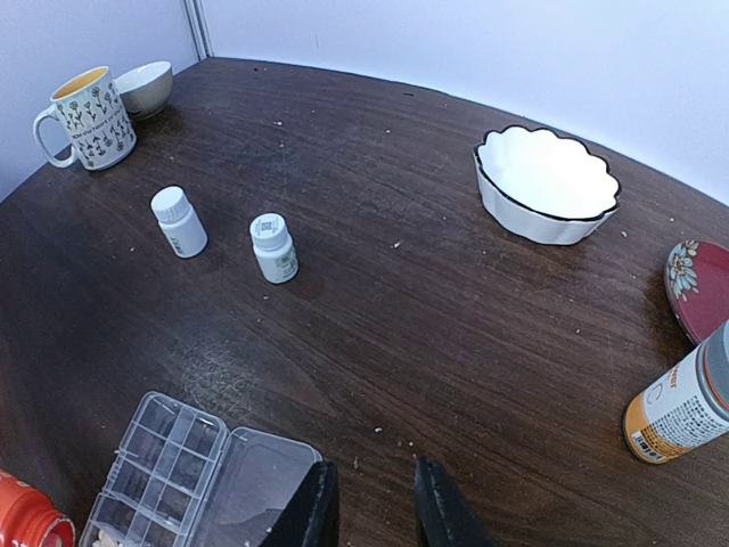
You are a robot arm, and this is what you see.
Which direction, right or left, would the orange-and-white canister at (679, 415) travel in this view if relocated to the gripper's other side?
left
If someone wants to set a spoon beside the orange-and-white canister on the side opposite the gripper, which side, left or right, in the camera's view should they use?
right
